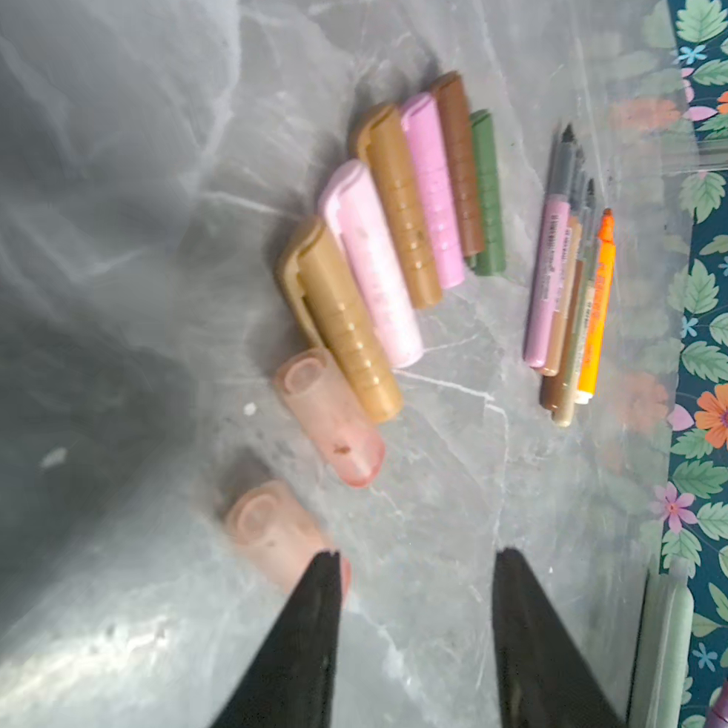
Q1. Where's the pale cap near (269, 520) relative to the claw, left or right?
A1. left

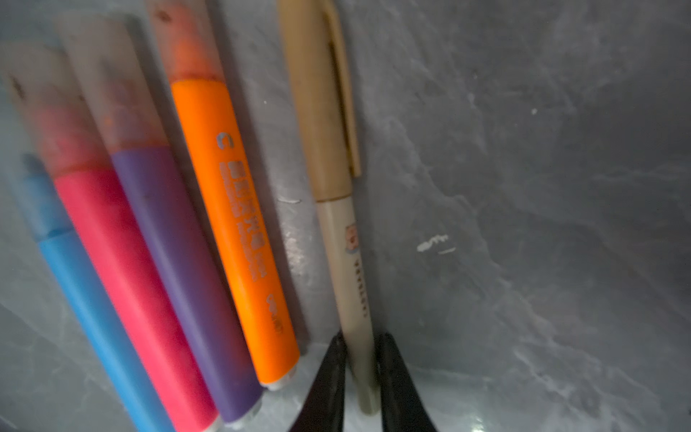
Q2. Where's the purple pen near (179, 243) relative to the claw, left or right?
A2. left

